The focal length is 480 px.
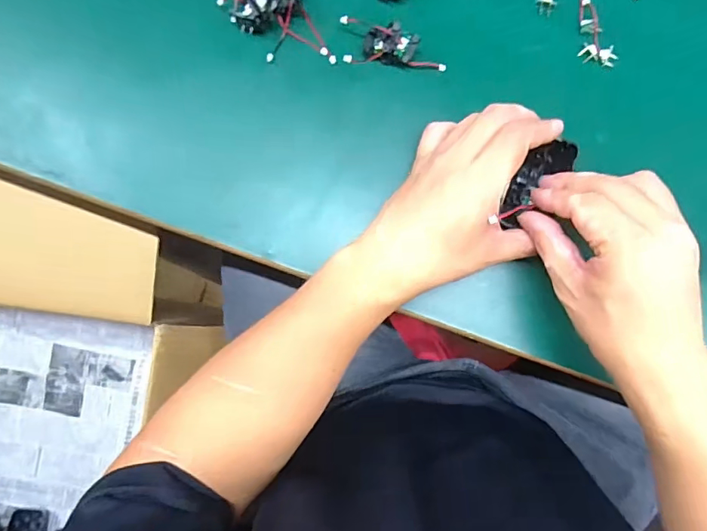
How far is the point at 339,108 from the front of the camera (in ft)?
1.281

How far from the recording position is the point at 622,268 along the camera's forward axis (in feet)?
0.866

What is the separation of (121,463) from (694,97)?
507 mm

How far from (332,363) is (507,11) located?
0.992 ft

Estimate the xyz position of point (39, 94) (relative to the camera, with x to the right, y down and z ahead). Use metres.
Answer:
(-0.240, -0.130, 0.393)

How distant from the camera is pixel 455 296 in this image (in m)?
0.391

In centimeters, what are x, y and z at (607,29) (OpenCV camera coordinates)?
(20.2, -18.6, 38.4)

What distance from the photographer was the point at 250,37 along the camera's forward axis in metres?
0.386

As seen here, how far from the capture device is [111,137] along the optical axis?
0.394 metres

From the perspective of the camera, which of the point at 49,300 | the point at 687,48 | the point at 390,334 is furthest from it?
the point at 49,300

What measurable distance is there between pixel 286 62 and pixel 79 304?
44.3 cm

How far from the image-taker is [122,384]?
2.121 feet

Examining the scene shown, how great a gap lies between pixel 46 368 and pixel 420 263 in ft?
1.893

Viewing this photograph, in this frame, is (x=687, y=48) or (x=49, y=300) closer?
(x=687, y=48)

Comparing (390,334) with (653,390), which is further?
(390,334)

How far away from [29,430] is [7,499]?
3.60 inches

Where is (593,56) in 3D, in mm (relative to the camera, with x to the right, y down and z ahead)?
(188, -162, 377)

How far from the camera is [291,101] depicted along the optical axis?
39.3 cm

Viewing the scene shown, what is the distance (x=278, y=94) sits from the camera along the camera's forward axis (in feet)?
1.288

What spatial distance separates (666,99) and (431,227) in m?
0.245

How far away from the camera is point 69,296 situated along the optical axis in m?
0.636

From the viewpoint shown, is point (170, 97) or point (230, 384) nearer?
point (230, 384)

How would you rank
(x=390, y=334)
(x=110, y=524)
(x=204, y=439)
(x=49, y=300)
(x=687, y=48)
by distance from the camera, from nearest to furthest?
(x=110, y=524) → (x=204, y=439) → (x=687, y=48) → (x=390, y=334) → (x=49, y=300)
